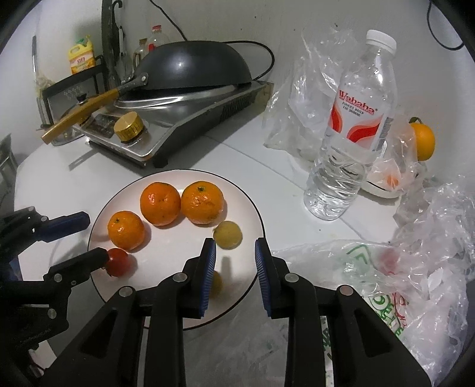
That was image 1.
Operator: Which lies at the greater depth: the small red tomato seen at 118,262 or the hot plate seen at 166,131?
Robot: I'd go with the hot plate.
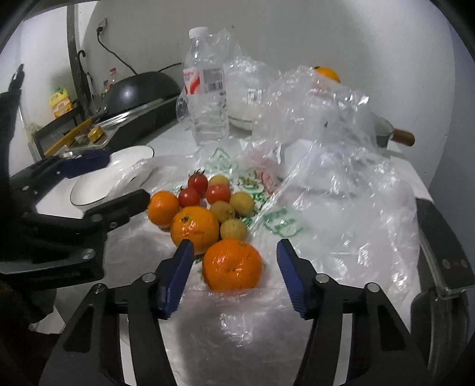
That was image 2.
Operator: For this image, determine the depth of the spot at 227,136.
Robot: 12.5 inches.
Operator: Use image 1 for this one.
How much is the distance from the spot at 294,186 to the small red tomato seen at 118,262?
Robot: About 9.3 inches, straight-line.
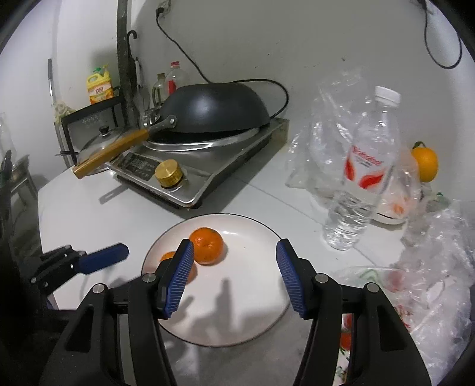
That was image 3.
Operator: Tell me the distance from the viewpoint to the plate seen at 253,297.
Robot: The depth is 7.2 inches.
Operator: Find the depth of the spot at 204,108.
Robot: The spot at 204,108 sits about 13.7 inches away.
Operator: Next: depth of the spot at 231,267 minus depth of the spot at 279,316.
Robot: The spot at 231,267 is farther by 2.9 inches.
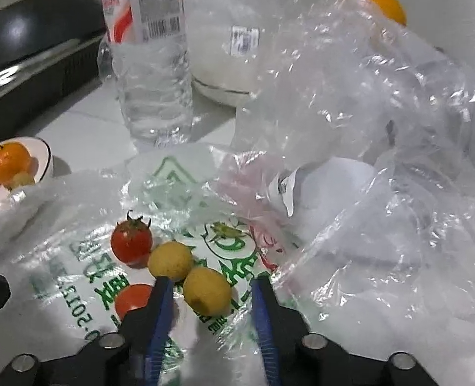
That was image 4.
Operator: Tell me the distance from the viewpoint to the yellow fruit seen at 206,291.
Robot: Close to 5.8 inches.
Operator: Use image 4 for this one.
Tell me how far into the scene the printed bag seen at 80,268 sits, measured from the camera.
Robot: 7.1 inches, roughly.
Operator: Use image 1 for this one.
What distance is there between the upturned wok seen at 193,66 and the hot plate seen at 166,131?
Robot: Around 7.3 inches.
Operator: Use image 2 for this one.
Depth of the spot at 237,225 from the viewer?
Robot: 6.2 inches, roughly.
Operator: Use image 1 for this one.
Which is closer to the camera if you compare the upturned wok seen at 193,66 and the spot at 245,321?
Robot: The closer one is the spot at 245,321.
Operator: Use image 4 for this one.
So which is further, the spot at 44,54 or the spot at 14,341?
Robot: The spot at 44,54, it's more distant.
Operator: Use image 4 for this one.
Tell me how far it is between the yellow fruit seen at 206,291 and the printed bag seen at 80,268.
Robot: 3.8 inches
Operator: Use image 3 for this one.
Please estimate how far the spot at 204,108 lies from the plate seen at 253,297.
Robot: Roughly 13.8 inches.
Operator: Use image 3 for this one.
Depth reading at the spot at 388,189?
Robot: I'd say 9.4 inches.
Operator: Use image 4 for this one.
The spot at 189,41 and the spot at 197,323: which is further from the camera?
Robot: The spot at 189,41 is farther.
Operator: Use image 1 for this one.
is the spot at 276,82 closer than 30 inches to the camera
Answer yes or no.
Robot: Yes
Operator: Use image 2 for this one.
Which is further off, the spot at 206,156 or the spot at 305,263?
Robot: The spot at 206,156, it's more distant.
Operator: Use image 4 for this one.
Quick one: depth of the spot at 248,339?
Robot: Estimated at 5.7 inches.
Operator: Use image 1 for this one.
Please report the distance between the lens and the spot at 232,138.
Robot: Somewhere near 13.5 inches.
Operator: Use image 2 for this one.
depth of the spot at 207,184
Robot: Looks like 8.6 inches.
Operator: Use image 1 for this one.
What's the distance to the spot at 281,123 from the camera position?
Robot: Depth: 11.3 inches.
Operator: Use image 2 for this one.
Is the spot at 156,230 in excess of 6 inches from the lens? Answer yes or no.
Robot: Yes
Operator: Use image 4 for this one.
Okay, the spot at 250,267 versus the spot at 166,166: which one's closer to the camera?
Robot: It's the spot at 250,267.
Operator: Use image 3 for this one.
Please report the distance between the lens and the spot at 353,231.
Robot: Maybe 8.3 inches.
